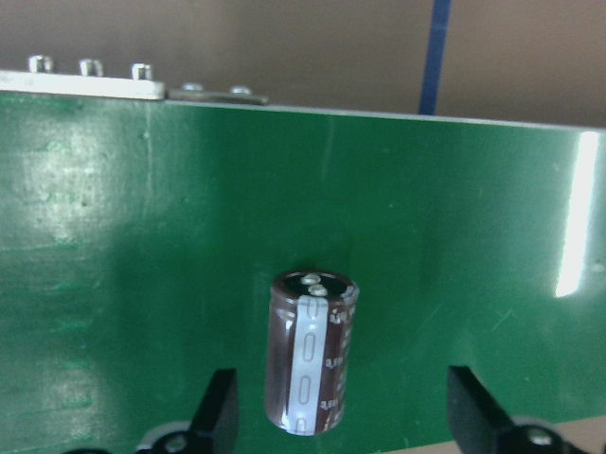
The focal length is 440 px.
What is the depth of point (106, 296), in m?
0.153
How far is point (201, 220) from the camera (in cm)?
15.5
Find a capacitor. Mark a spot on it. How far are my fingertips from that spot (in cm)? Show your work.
Where the fingertips would meet: pixel (339, 385), depth ≈ 16.0 cm
Capacitor: pixel (312, 307), depth ≈ 14.6 cm
Ahead = object depth - fingertip depth = 14.6 - 16.0 = -1.4 cm
Right of the fingertips ≈ -1.0 cm
Down from the fingertips ≈ -3.1 cm
Straight-line distance = sqrt(ahead^2 + right^2 + down^2) = sqrt((-1.4)^2 + (-1.0)^2 + (-3.1)^2) = 3.5 cm
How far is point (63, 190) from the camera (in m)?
0.140
